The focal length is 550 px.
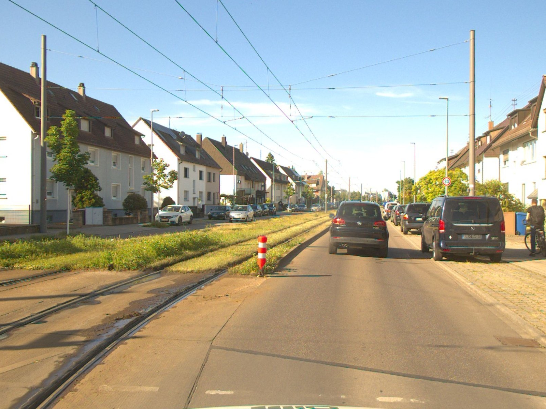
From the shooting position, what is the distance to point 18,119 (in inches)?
1519

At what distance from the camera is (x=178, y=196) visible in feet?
224

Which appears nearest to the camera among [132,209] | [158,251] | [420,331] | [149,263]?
[420,331]

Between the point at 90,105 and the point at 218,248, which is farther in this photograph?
the point at 90,105

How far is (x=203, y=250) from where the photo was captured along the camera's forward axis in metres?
16.5

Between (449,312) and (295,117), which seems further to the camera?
(295,117)

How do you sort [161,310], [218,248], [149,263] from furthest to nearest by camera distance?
[218,248] → [149,263] → [161,310]

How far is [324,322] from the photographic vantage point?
7227 mm

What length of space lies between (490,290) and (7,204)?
36342mm

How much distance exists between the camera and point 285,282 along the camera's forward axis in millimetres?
10800

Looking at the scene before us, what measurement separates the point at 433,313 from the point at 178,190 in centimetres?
6178

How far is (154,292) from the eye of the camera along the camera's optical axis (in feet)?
30.5

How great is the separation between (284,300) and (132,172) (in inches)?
1919

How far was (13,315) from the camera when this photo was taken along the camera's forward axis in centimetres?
736

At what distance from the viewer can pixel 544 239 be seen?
57.2ft

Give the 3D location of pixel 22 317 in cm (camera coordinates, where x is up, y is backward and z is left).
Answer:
(-142, -725, 332)

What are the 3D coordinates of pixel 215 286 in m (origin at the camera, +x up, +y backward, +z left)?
(-1.43, -10.10, 1.05)

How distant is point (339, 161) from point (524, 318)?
68.3 m

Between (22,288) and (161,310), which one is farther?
(22,288)

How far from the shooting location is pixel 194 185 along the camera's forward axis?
74695 mm

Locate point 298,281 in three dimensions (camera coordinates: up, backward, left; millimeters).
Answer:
(-1486, -11176, -509)

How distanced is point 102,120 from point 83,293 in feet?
159

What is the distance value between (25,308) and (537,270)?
1144 centimetres
